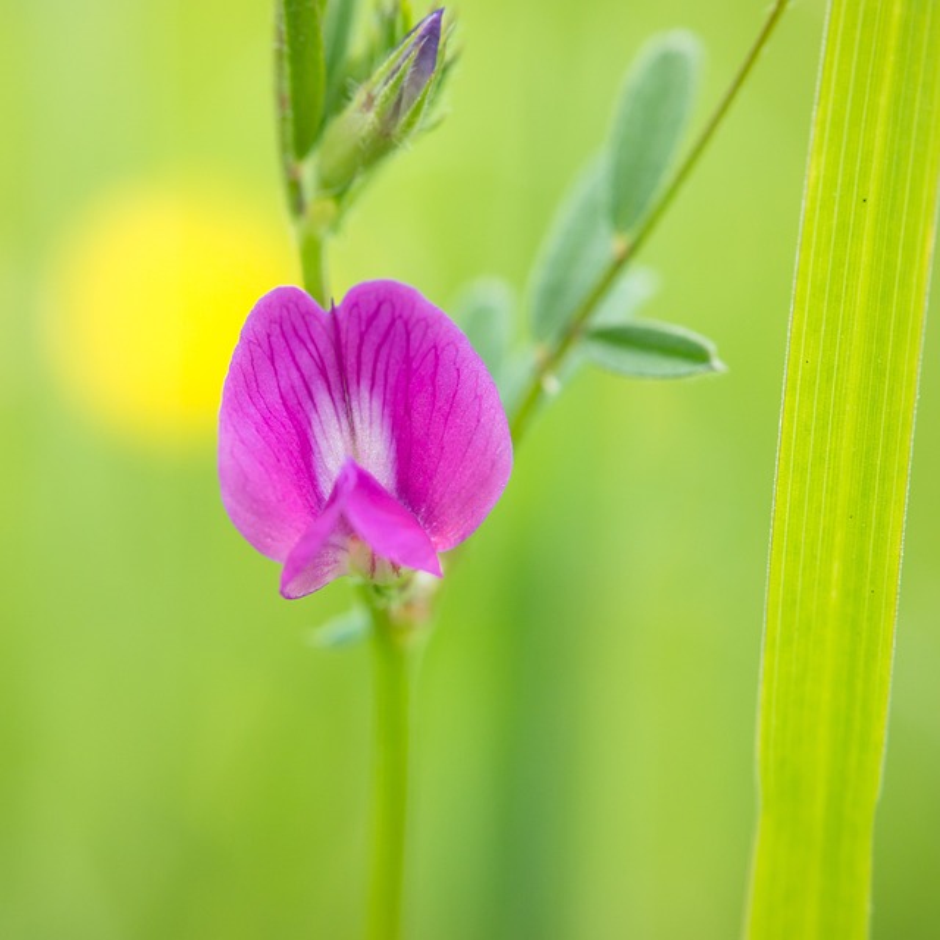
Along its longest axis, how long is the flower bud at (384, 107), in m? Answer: 0.012 m
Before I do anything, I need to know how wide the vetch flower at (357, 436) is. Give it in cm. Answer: 1.5 cm
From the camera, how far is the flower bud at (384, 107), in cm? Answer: 10.7 cm
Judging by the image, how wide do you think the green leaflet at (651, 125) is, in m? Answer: 0.005 m
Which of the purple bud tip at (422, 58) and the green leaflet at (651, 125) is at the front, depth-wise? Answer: The purple bud tip
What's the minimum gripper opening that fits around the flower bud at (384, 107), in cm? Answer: 0.4 cm
